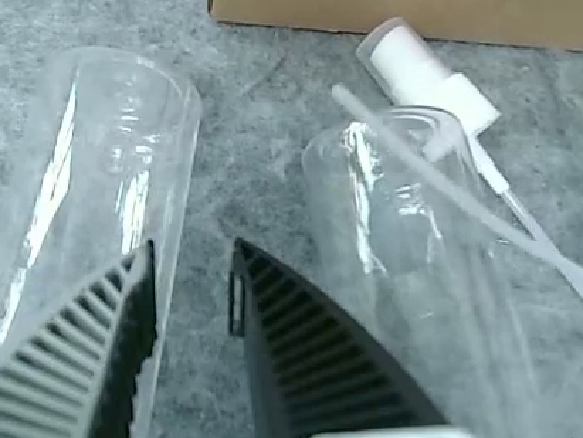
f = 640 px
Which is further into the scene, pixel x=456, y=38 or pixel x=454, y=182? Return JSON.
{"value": "pixel x=456, y=38"}
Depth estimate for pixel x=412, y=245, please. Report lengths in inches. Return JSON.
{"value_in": 7.2}
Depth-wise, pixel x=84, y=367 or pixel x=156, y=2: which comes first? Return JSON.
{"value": "pixel x=84, y=367"}
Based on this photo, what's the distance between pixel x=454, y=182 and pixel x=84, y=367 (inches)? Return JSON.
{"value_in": 5.0}
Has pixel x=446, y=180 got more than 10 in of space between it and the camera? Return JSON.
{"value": false}
